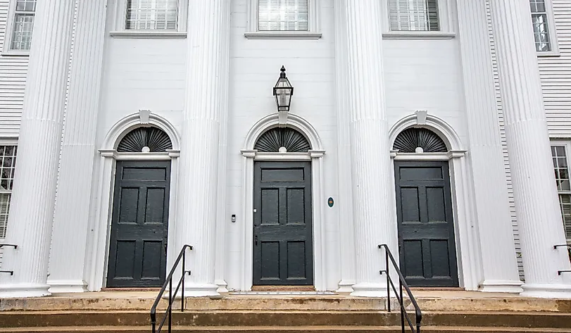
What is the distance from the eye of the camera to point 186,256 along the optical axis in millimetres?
7762

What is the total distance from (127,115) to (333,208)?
15.3 feet

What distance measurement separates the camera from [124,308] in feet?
22.5

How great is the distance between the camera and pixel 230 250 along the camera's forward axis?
31.0 ft

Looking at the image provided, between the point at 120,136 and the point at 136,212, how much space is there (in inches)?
64.0

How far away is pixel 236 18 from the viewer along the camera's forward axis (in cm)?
1044

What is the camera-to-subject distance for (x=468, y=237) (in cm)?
959

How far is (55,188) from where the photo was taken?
797cm

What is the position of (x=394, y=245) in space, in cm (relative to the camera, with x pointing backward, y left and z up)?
(-850, -193, -139)

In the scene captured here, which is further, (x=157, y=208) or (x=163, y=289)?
(x=157, y=208)

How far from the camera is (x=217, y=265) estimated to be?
355 inches

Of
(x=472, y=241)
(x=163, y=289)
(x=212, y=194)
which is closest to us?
(x=163, y=289)

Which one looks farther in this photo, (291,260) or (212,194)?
(291,260)

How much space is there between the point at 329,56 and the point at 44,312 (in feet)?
23.5

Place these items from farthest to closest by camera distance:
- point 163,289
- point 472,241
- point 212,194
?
point 472,241 → point 212,194 → point 163,289

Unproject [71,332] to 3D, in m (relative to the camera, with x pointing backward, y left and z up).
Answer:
(-6.15, 2.75, -2.13)

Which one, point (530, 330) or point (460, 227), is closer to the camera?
point (530, 330)

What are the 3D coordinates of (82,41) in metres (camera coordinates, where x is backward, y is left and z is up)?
(-10.04, 4.27, 2.62)

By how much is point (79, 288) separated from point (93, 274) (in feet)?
1.25

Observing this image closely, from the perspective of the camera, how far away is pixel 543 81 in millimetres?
10497

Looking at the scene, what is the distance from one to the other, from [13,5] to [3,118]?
2.68 m

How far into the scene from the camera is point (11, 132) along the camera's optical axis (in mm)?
10151

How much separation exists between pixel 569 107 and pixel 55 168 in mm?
10334
